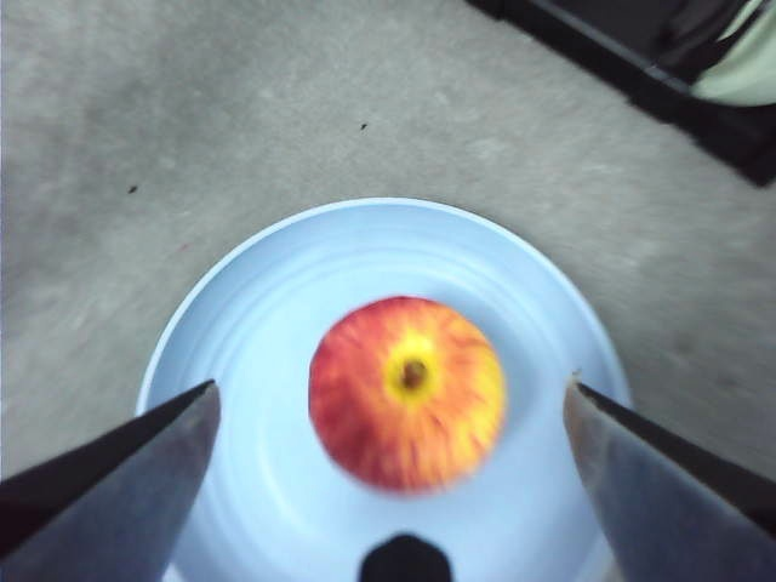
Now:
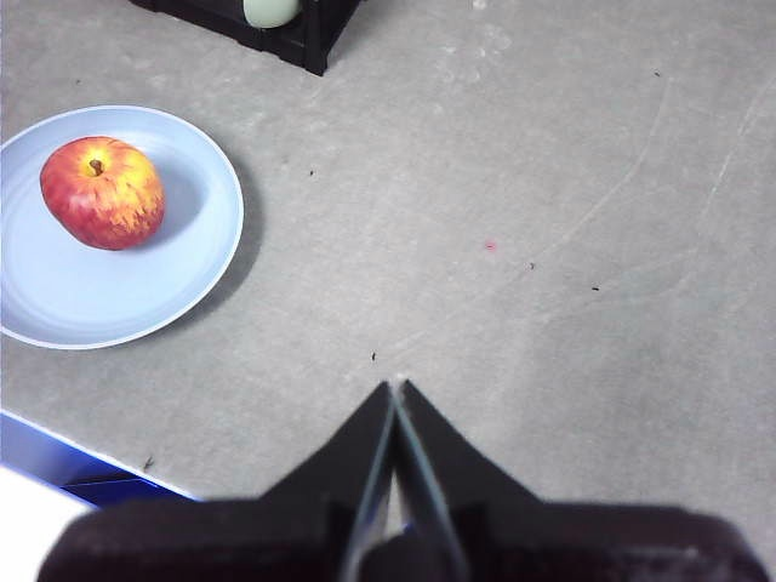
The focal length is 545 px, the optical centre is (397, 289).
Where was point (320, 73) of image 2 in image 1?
[762, 181]
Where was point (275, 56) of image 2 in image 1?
[687, 137]
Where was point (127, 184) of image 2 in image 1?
[472, 439]
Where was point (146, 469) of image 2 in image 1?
out of view
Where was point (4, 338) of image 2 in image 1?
out of view
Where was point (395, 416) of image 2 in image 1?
on the gripper
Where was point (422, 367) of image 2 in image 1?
out of view
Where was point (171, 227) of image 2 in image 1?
hidden
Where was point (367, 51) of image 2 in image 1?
out of view
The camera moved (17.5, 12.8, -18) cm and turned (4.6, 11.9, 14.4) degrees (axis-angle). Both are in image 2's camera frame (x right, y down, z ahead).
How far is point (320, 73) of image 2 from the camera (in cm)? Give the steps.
Match in image 1: (762, 181)
Lens distortion: small
With the camera's turn undone = (762, 181) rotated by (-4.6, -11.9, -14.4) degrees = (585, 170)
Parallax in x = 585 - 320 = 265 px
Pixels from centre = 585 - 397 = 188 px
Depth = (focal length * move right - pixels from centre * move ahead) / parallax = (545 * 17.5 - 188 * (-18)) / 265 = (9537.5 - (-3384)) / 265 = 12921.5 / 265 = 48.8 cm
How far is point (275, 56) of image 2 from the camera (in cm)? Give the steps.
Match in image 1: (687, 137)
Lens distortion: small
With the camera's turn undone = (687, 137) rotated by (-4.6, -11.9, -14.4) degrees = (515, 145)
Parallax in x = 515 - 275 = 240 px
Pixels from centre = 515 - 397 = 118 px
Depth = (focal length * move right - pixels from centre * move ahead) / parallax = (545 * 17.5 - 118 * (-18)) / 240 = (9537.5 - (-2124)) / 240 = 11661.5 / 240 = 48.6 cm
